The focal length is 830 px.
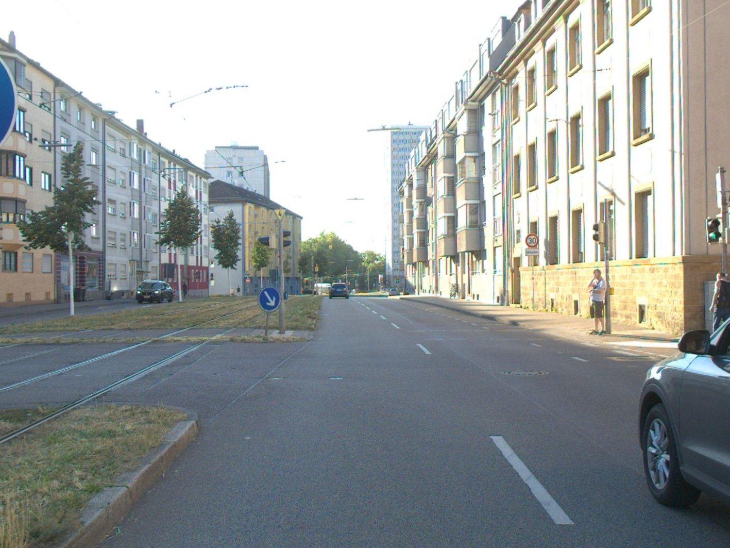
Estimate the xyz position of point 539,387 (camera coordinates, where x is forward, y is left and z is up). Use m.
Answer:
(11.86, -2.48, -1.53)

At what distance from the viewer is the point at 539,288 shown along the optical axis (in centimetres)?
3668

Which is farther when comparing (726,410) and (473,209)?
(473,209)

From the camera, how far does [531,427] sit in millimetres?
8672

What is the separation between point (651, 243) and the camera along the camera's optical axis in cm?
2489

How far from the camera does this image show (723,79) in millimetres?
22020

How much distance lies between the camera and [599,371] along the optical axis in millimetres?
13912

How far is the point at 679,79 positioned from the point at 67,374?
17.2m

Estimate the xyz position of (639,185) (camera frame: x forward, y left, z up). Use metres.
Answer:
(25.23, -8.30, 2.56)

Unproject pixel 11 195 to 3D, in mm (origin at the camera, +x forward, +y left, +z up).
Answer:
(51303, 21922, 4625)

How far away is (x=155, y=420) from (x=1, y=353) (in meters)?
10.5

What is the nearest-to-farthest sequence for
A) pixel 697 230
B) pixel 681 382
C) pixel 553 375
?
pixel 681 382 → pixel 553 375 → pixel 697 230

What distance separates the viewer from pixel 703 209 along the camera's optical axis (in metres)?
22.0

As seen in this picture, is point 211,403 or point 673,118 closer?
point 211,403

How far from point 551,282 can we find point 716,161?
13067 millimetres

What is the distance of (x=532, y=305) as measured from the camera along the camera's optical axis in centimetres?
3784

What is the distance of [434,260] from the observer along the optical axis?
74444 mm

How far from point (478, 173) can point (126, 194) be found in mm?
41366

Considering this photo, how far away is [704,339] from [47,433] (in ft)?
18.9

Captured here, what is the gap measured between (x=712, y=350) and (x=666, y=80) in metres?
19.3

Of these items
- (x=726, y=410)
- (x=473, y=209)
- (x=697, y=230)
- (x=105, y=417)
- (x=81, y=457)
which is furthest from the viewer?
(x=473, y=209)

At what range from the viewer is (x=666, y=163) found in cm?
2309

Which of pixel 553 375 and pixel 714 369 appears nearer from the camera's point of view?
pixel 714 369
